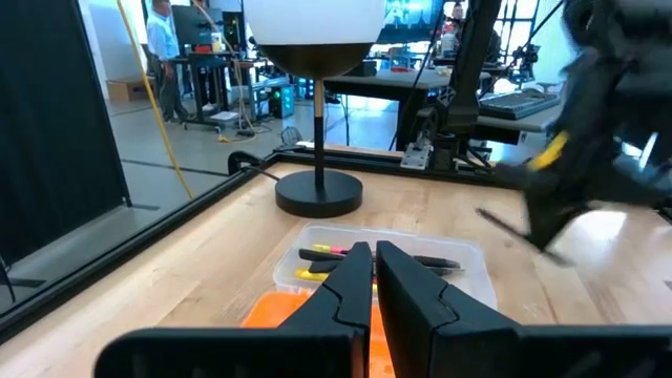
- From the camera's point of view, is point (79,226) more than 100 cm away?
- Yes
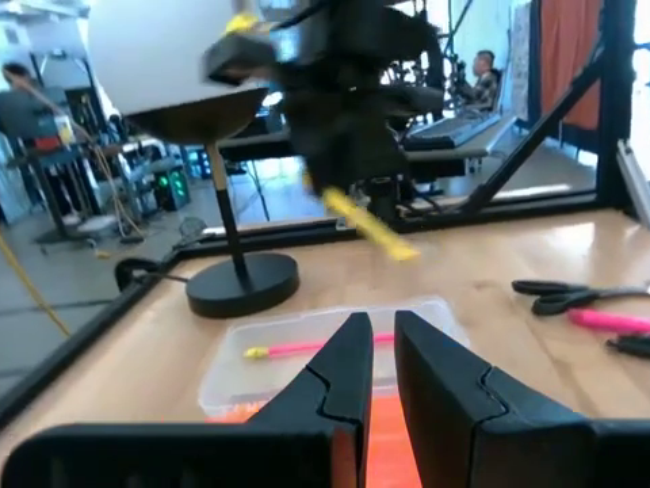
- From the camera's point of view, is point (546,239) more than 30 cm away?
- Yes
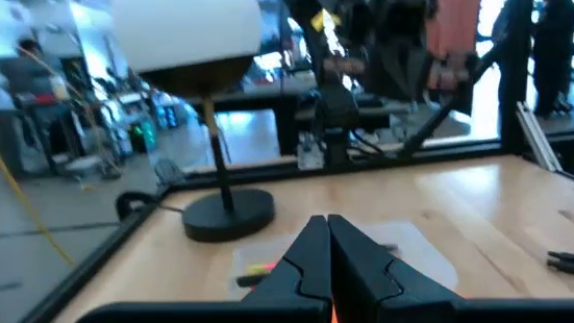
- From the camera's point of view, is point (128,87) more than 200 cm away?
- Yes
